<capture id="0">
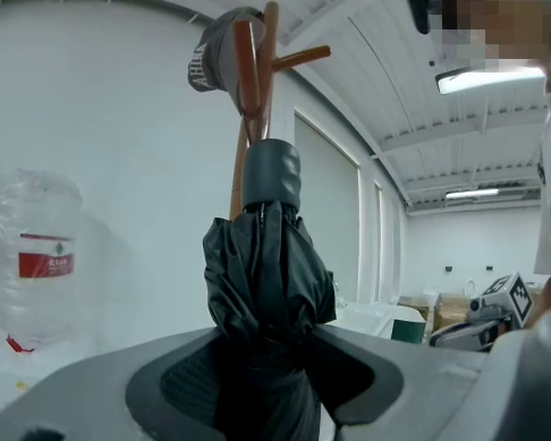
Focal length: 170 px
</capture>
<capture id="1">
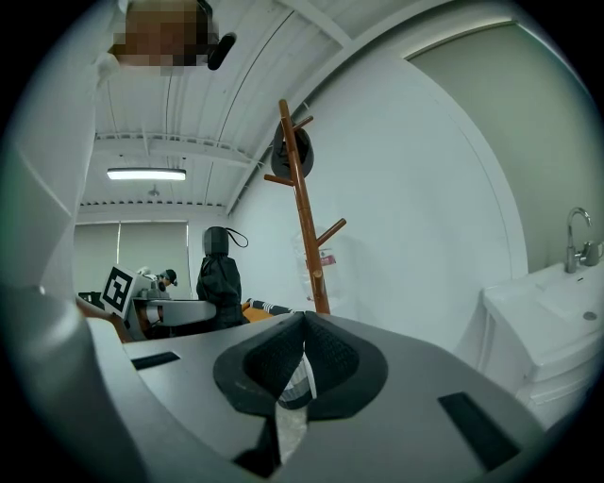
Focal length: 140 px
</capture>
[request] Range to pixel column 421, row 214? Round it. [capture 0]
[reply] 3.4 m
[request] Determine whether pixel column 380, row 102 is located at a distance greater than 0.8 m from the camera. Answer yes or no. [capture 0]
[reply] yes
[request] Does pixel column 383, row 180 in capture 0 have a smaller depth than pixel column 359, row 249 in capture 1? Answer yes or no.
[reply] no
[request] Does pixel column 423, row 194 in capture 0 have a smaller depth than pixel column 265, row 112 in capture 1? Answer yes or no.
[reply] no
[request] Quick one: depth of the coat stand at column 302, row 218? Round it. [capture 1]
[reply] 0.3 m
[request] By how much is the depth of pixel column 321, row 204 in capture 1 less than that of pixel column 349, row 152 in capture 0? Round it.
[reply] 1.0 m
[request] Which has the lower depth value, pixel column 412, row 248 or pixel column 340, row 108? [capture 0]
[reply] pixel column 340, row 108
